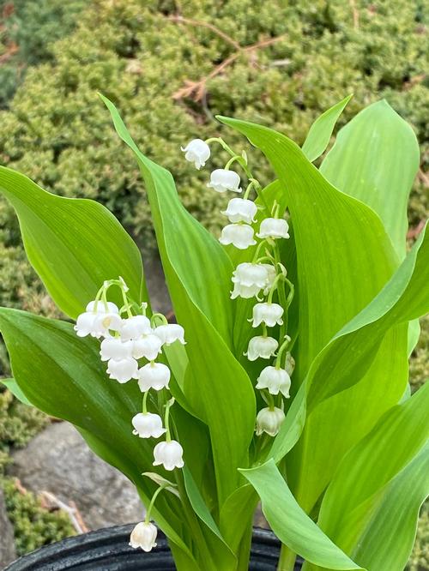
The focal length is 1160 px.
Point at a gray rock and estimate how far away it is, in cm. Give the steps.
Pixel: (77, 477)
Opposite edges: (29, 445), (139, 519)
Span in the image = √((139 - 29)² + (519 - 445)²) = 133 px
Actual span ≈ 9.5 cm
Distance from the camera = focal length · actual span / span in the image = 1160 · 9.5 / 133 = 82.9 cm
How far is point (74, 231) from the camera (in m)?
0.48
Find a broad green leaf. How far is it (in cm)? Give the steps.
Pixel: (202, 321)
Opposite edges: (109, 101), (236, 485)
Span in the image = √((236 - 109)² + (485 - 101)²) = 404 px
Actual span ≈ 16.7 cm
Distance from the camera = focal length · actual span / span in the image = 1160 · 16.7 / 404 = 48.0 cm
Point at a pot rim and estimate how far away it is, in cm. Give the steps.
Pixel: (117, 542)
Opposite edges: (4, 570), (274, 537)
Span in the image = √((274 - 4)² + (570 - 537)²) = 272 px
Actual span ≈ 13.8 cm
Distance from the camera = focal length · actual span / span in the image = 1160 · 13.8 / 272 = 58.9 cm
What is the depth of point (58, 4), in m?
1.12
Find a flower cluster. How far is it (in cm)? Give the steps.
Pixel: (256, 277)
Opposite edges: (223, 141), (277, 431)
Span in the image = √((277 - 223)² + (431 - 141)²) = 295 px
Actual span ≈ 12.0 cm
Distance from the camera = focal length · actual span / span in the image = 1160 · 12.0 / 295 = 47.2 cm
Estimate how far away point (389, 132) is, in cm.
53.5
